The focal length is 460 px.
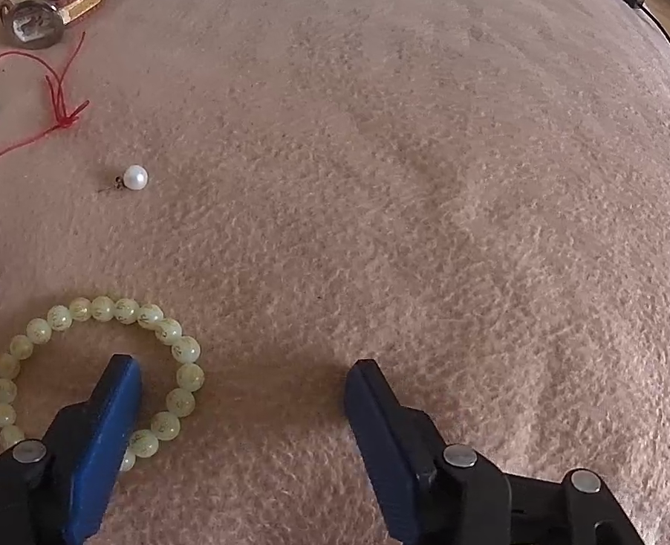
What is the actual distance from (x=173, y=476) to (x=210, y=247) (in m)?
0.070

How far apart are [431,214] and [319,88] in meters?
0.069

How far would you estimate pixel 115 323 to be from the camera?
0.406 ft

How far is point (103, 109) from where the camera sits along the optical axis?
157mm

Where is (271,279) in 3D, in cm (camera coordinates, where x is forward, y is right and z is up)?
(13.6, -1.9, -0.2)

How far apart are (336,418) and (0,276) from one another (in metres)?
0.117

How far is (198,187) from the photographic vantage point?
14.7 cm

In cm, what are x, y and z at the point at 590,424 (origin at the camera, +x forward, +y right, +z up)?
(12.8, 8.6, -4.9)

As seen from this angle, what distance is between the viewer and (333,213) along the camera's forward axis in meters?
0.148

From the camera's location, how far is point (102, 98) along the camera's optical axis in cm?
16.0

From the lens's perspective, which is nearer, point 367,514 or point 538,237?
point 367,514

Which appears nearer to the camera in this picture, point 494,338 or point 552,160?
point 494,338

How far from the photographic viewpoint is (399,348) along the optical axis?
132 mm

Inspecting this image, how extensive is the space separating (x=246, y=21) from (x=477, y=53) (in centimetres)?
11.3

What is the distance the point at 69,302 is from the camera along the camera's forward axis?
124 millimetres

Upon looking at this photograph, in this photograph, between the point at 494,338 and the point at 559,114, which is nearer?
the point at 494,338

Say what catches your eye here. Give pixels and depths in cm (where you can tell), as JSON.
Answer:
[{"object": "bed", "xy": [457, 173], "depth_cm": 16.3}, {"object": "bead bracelet", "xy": [100, 375]}]

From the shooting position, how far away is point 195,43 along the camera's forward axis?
18.0 cm
